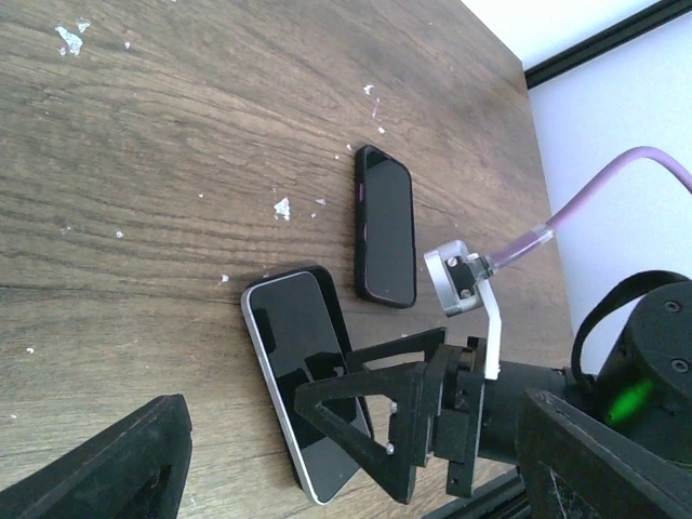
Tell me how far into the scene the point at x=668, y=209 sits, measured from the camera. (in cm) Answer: approximately 69.8 cm
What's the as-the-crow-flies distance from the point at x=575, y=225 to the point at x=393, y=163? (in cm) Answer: approximately 51.4 cm
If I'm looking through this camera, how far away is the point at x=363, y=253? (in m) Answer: approximately 0.366 m
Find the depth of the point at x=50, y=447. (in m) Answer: approximately 0.196 m
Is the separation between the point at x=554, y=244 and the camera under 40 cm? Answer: no
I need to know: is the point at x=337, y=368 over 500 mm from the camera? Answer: no
